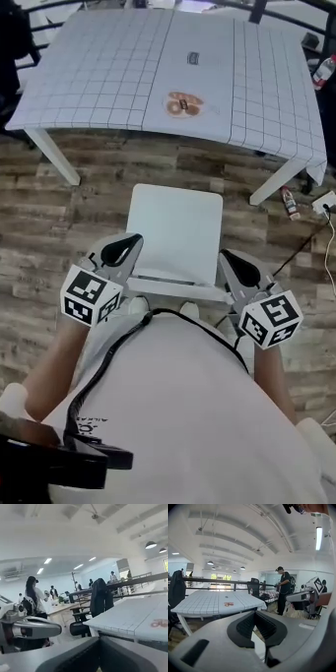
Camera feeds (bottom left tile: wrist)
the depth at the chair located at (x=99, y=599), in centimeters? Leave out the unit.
162.7
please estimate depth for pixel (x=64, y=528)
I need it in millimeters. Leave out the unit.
3239
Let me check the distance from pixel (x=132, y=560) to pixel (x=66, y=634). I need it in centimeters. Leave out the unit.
443.3
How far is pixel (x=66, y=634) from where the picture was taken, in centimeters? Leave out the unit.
260.3
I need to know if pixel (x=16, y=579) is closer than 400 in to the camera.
Yep
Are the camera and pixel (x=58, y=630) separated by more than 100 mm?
Yep
